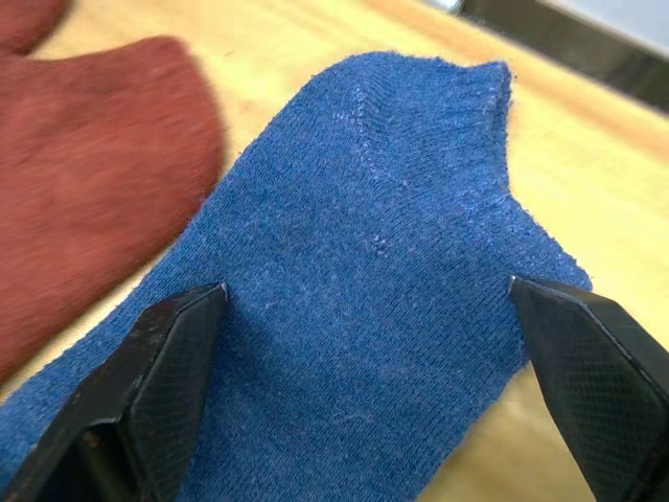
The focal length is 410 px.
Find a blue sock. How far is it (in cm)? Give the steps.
Position in the image: (366, 234)
Opposite edges: (194, 220), (444, 457)
Span in pixels = √((444 - 194)² + (457 - 220)²) = 344 px
True span ≈ 8.7 cm
Distance from the camera = focal length × true span / span in pixels = 410 × 8.7 / 344 = 10.4 cm
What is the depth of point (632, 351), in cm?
6.3
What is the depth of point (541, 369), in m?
0.088
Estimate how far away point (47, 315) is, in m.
0.107
